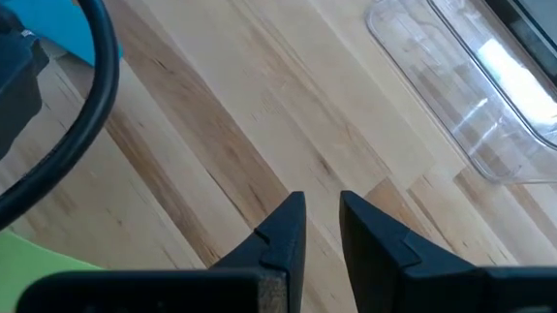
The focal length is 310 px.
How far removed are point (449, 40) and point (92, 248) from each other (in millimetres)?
389

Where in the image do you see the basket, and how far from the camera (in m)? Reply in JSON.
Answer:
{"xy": [482, 90], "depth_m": 0.324}

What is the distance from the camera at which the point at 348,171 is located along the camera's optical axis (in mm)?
283

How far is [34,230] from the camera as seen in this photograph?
0.237 meters

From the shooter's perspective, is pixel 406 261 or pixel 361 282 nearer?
pixel 406 261

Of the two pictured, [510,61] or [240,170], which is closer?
[240,170]

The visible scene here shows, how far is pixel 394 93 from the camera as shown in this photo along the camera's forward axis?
1.006ft

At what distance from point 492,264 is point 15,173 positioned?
41.0 cm

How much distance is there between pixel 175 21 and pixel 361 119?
0.193 m

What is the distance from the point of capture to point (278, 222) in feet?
0.260

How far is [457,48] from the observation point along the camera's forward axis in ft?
1.081

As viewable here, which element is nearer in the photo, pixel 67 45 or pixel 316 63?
pixel 67 45

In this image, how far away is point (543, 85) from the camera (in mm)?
337

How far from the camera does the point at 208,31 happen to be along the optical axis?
0.290 meters

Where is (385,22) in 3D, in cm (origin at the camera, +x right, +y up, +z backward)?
(11.2, 14.0, -32.1)

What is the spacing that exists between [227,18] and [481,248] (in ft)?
1.061

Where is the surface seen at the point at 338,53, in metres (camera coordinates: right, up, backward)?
(0.059, 0.101, -0.306)

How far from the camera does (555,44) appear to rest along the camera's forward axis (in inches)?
13.00
